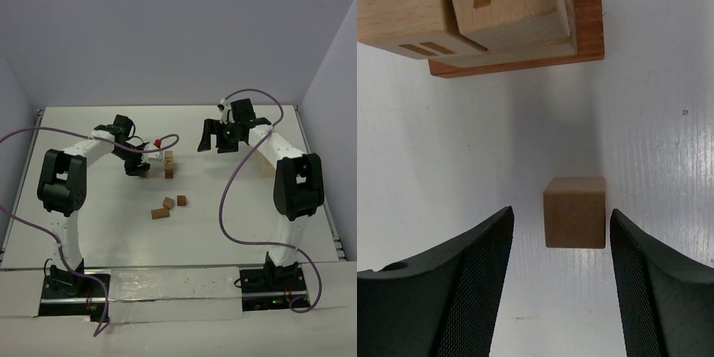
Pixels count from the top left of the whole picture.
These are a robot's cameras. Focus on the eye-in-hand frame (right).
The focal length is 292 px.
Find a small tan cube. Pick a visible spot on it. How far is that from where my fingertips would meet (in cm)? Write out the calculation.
Where the fingertips would meet: at (559, 215), depth ~ 14.9 cm
Small tan cube: at (574, 212), depth ~ 13.6 cm
Forward = object depth - fingertip depth = 13.6 - 14.9 = -1.3 cm
Right of the fingertips ~ 0.7 cm
Down from the fingertips ~ -0.3 cm
Total distance = sqrt(forward**2 + right**2 + down**2) = sqrt((-1.3)**2 + 0.7**2 + (-0.3)**2) = 1.5 cm
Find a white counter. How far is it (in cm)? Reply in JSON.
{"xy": [707, 186], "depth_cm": 15.9}
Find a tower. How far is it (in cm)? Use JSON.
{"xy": [506, 29], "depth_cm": 8.6}
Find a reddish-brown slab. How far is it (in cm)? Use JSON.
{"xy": [589, 37], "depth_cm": 13.4}
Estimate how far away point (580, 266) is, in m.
0.18
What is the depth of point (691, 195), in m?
0.16
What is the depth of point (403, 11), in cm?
8.2
